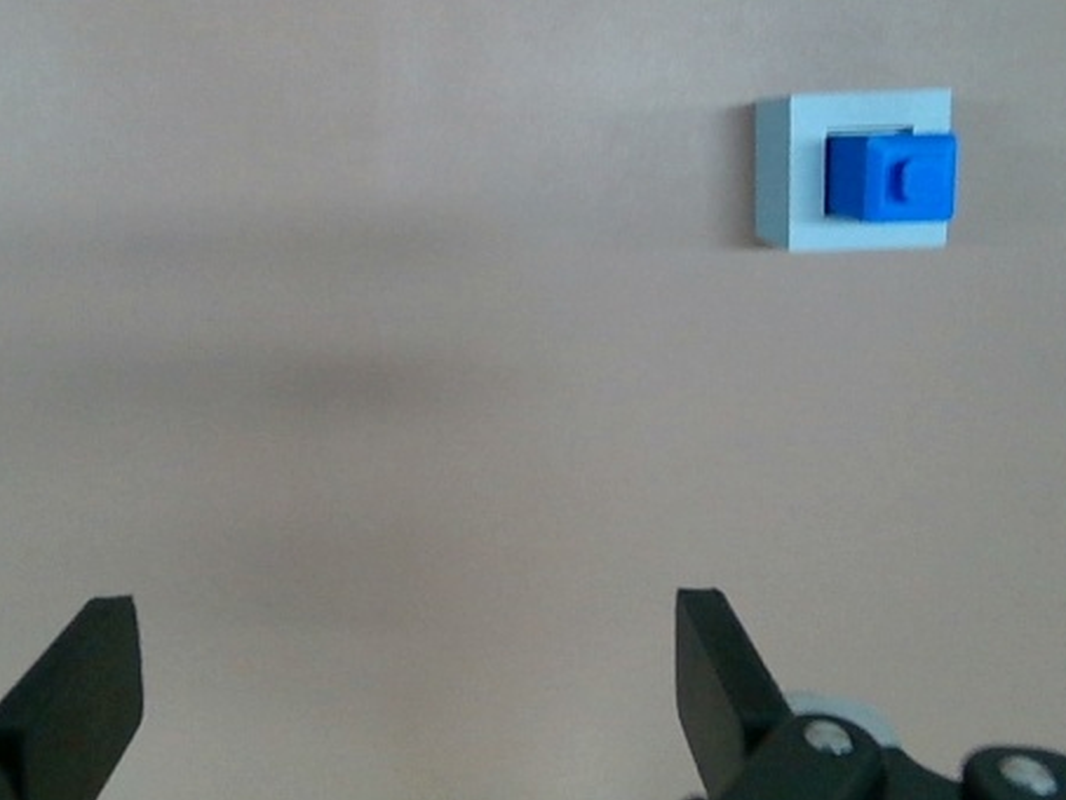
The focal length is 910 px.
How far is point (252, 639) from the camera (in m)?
0.669
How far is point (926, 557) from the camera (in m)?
0.635
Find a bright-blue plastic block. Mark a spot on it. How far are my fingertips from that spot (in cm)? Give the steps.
Where the fingertips would meet: at (416, 586), depth ≈ 15.5 cm
Bright-blue plastic block: at (888, 179), depth ≈ 46.7 cm
Forward = object depth - fingertip depth = 46.7 - 15.5 = 31.2 cm
Right of the fingertips ≈ 22.5 cm
Down from the fingertips ≈ -10.3 cm
Total distance = sqrt(forward^2 + right^2 + down^2) = sqrt(31.2^2 + 22.5^2 + (-10.3)^2) = 39.8 cm
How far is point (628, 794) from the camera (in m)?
0.673
